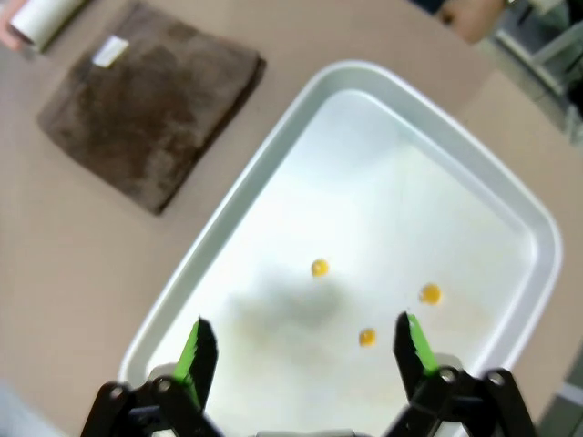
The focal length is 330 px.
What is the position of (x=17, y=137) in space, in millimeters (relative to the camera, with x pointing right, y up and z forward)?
(-279, 89, 248)

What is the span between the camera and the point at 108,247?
0.25 metres

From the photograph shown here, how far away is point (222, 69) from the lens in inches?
10.04

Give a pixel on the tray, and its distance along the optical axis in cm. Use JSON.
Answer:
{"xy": [410, 209], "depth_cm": 27.1}

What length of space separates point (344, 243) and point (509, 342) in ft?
0.64

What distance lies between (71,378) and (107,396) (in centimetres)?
24.1

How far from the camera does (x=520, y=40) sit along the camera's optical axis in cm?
119.3

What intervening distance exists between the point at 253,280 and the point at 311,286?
1.79 inches

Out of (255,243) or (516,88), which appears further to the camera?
(516,88)

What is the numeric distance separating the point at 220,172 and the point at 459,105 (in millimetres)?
234

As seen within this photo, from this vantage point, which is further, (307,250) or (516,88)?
(516,88)

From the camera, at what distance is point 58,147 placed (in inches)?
9.92

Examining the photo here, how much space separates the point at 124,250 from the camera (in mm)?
253

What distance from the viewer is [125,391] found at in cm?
8.5

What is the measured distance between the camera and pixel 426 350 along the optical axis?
0.337ft

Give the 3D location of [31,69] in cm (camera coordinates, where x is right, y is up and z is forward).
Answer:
(-28.2, 16.8, 25.2)

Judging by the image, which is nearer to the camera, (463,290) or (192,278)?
(192,278)

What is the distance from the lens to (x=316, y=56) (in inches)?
10.80
